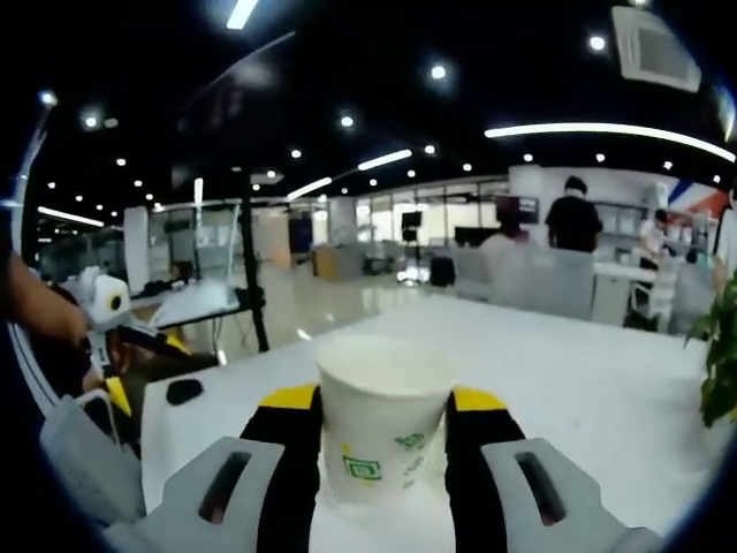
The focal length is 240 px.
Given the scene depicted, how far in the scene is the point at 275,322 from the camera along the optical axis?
3.171 meters

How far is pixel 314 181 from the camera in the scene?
5.310 meters

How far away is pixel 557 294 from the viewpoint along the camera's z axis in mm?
781

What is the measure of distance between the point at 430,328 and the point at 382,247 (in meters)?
4.806

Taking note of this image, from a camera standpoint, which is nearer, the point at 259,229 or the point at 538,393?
the point at 538,393

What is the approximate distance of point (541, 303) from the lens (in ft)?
2.715

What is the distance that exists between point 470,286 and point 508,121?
8.506 ft

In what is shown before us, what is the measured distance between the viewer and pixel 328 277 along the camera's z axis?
17.423 ft

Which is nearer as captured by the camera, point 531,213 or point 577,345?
point 577,345

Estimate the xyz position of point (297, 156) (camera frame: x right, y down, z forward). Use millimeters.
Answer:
(-1525, -2306, 3925)

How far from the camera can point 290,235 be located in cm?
566.7

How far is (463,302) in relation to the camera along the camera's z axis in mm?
1020

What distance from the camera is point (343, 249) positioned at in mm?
5188

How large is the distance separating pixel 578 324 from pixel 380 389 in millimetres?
915

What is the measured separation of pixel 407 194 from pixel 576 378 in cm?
560.7

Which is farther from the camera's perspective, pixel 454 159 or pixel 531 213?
pixel 454 159

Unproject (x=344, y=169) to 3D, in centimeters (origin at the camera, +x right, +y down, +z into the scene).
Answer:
(-76.7, -241.8, 492.2)
